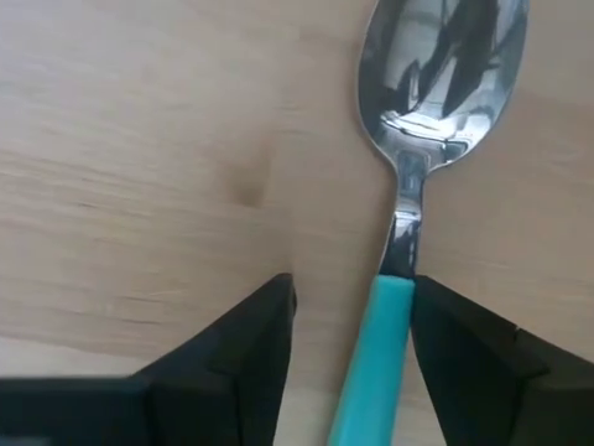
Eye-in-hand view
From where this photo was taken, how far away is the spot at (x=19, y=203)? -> around 11.1 centimeters
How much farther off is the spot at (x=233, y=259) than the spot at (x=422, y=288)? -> around 2.0 centimeters
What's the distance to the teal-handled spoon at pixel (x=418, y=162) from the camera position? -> around 10.1 centimeters
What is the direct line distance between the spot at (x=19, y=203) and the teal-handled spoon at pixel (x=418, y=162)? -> around 10.7 centimeters
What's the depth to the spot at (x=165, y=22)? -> around 10.4 centimeters
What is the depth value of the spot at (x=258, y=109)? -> around 10.7 centimeters
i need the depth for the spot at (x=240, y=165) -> around 10.9 centimeters
